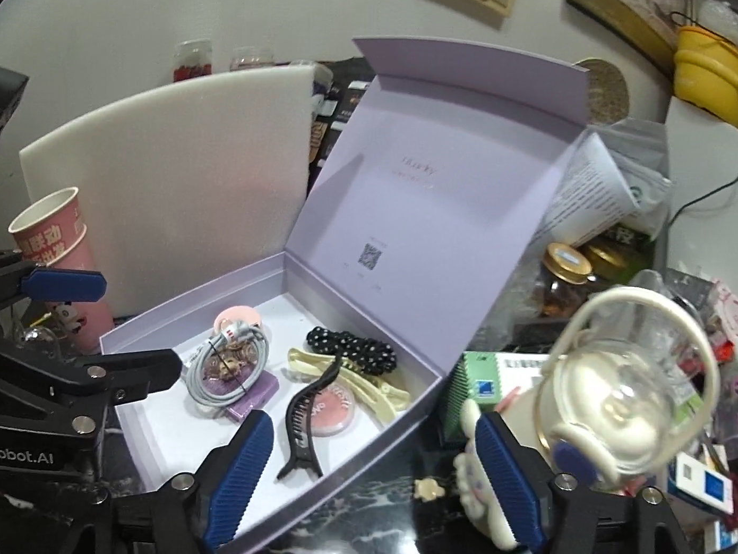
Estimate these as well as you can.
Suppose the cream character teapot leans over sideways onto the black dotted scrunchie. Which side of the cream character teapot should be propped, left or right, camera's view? left
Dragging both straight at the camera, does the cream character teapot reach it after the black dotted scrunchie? no
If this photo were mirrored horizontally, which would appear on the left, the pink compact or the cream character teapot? the cream character teapot
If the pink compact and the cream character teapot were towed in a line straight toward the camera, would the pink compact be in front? no
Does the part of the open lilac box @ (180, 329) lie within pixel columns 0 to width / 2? yes
